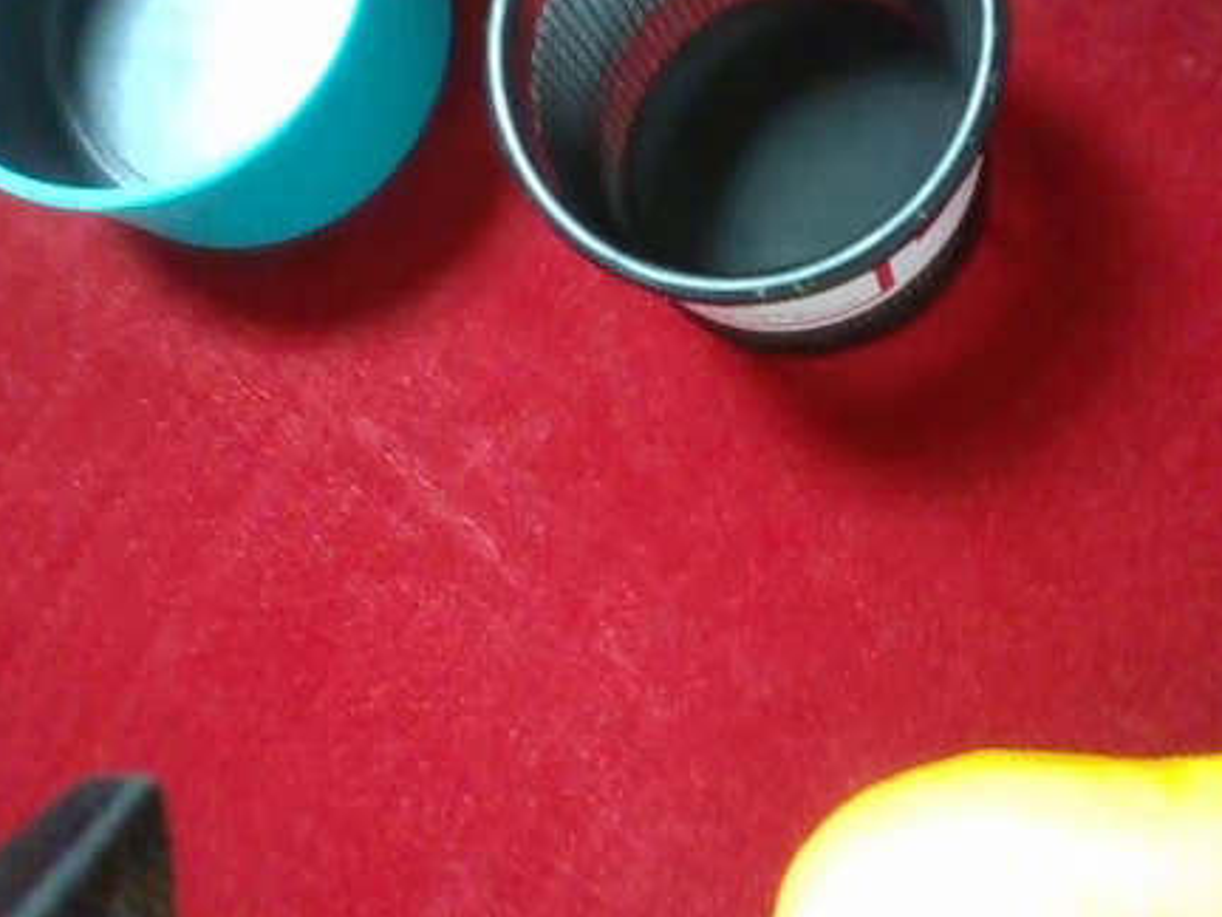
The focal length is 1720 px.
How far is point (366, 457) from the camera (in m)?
0.39
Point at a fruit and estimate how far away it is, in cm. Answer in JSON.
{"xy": [1014, 912], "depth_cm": 30.9}
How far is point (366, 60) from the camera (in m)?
0.35
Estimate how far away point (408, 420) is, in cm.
39.0
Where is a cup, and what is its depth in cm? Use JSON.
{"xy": [751, 58], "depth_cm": 37.6}
